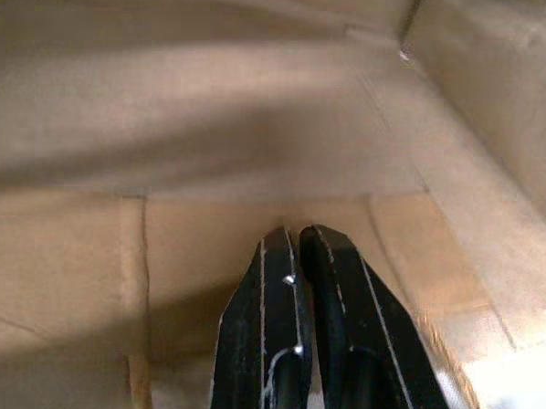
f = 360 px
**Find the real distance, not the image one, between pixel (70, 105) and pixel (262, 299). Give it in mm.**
96 mm

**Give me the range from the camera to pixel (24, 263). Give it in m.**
0.086 m or so.

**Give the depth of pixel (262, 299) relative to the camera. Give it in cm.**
It's roughly 6.8 cm from the lens.

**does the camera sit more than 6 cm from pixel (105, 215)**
yes

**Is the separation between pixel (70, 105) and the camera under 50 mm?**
no

